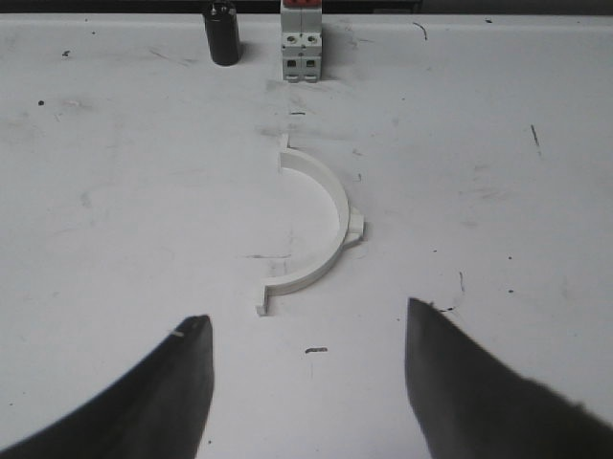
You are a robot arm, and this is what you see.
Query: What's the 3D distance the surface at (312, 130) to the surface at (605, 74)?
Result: About 28.7cm.
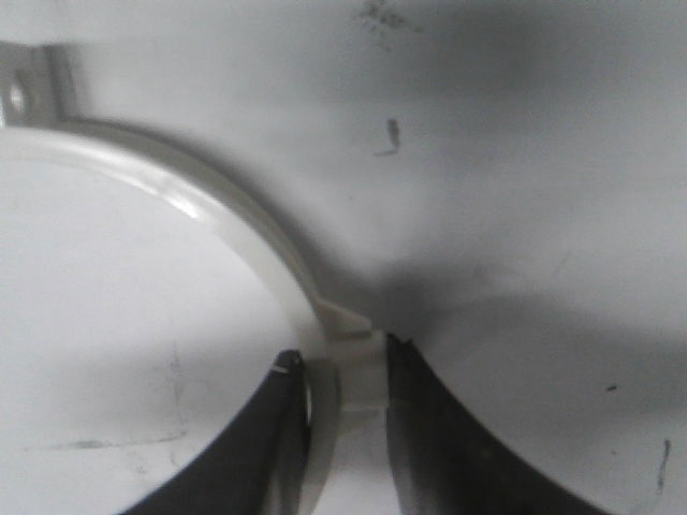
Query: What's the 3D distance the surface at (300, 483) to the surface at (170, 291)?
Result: About 5.6cm.
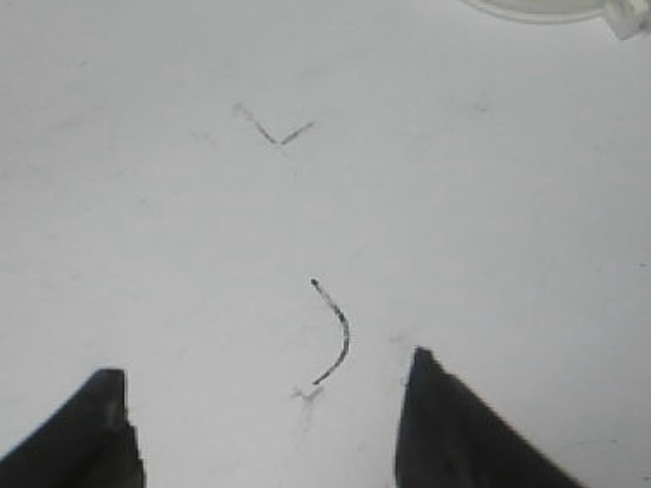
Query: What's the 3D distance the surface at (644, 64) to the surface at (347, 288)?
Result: About 16.2cm.
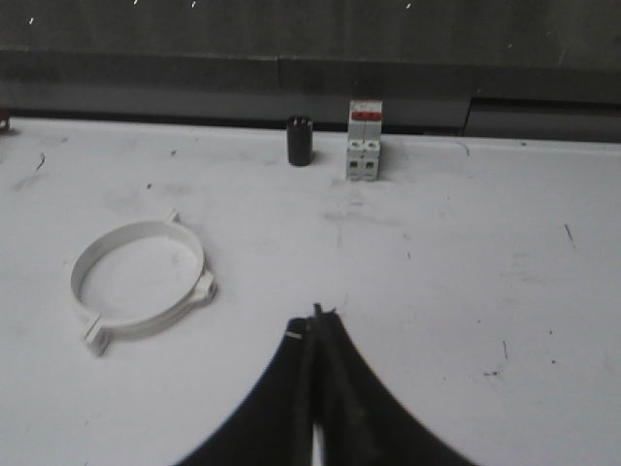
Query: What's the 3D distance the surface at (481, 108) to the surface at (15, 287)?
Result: About 52.6cm.
